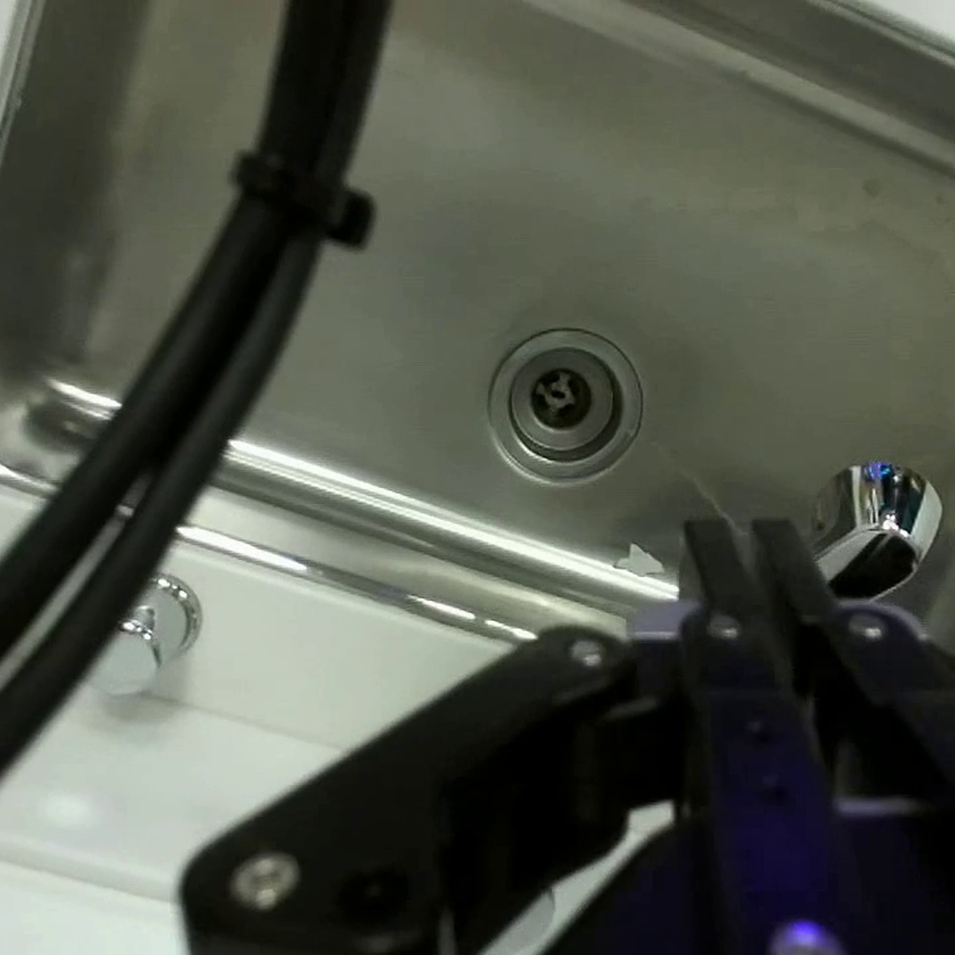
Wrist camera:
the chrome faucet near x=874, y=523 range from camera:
44 cm
